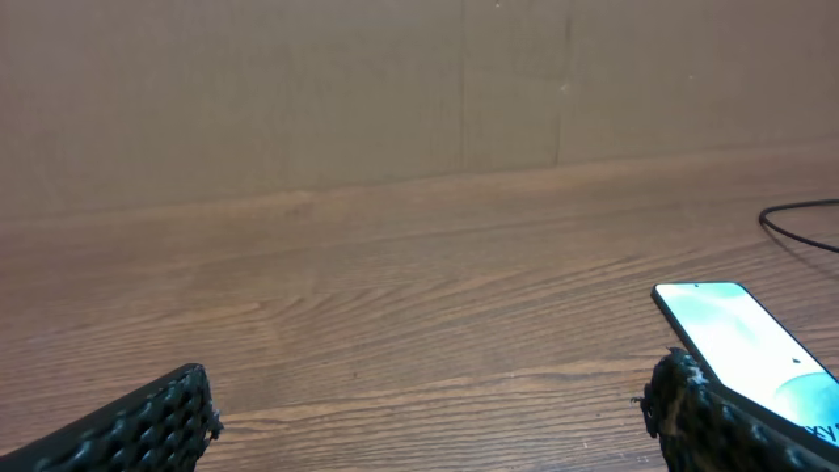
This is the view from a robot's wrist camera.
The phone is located 31.6 cm from the end effector's fingertips.
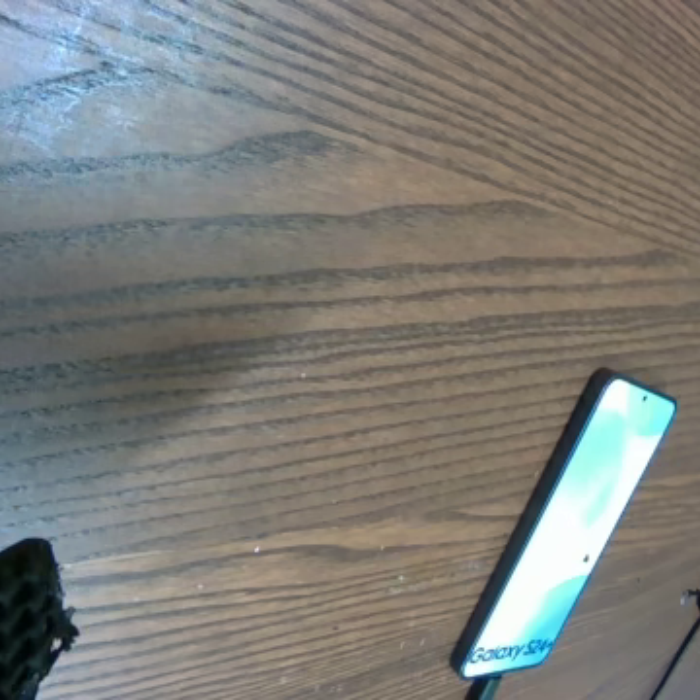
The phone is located 21.9 cm from the end effector's fingertips.
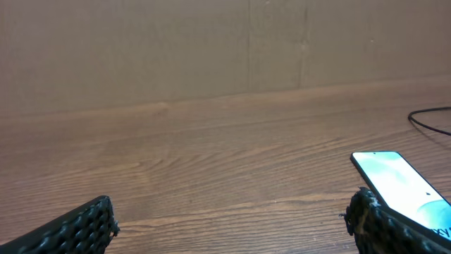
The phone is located 31.5 cm from the end effector's fingertips.
